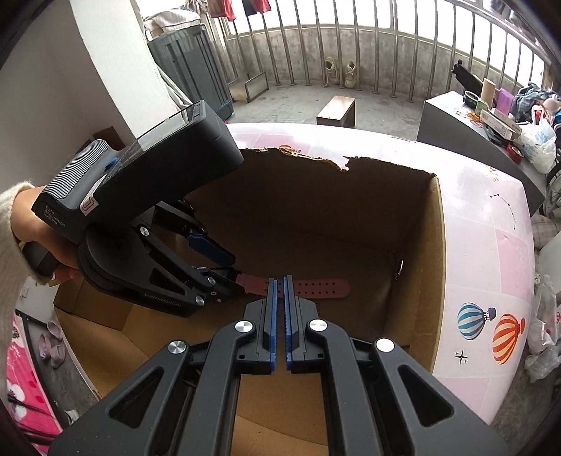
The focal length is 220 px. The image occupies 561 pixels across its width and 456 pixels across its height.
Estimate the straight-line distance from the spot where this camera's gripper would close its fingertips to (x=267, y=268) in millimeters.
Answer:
88

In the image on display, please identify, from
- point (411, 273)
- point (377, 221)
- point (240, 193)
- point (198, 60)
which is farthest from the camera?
point (198, 60)

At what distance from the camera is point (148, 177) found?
8.4cm

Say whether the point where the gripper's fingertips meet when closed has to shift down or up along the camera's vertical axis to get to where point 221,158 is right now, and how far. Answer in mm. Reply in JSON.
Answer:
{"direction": "up", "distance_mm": 72}

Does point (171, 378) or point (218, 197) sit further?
point (218, 197)

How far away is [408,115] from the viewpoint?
1.157 meters

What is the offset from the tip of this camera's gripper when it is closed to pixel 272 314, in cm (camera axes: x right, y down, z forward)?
(-0.3, -0.4, -4.6)

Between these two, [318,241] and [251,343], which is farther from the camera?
[318,241]

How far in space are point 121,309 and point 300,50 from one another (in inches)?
80.24

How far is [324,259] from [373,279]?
5.3 cm

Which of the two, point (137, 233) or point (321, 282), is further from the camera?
point (321, 282)

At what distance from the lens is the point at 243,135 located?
364 millimetres

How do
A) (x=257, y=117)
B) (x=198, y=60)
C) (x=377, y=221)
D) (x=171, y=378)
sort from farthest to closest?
(x=257, y=117) → (x=198, y=60) → (x=377, y=221) → (x=171, y=378)

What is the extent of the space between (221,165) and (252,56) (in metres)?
2.203

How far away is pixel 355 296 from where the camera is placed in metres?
0.186

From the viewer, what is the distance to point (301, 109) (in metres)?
1.317

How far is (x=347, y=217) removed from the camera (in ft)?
0.609

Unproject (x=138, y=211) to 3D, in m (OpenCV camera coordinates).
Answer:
(-0.072, -0.012, 0.094)

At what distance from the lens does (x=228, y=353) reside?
0.058 metres

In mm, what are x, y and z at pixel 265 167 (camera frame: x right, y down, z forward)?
(-10, -56, 174)

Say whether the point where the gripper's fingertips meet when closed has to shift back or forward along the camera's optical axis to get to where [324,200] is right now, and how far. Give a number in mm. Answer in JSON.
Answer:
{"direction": "forward", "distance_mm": 52}

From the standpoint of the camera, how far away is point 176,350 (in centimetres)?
5.8

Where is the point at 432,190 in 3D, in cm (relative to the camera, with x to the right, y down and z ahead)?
(10.1, -2.8, 11.3)

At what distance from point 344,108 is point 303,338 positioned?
1.082 m

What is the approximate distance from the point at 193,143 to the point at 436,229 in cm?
13.4

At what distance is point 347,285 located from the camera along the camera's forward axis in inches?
7.48

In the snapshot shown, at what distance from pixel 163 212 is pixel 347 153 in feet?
0.850
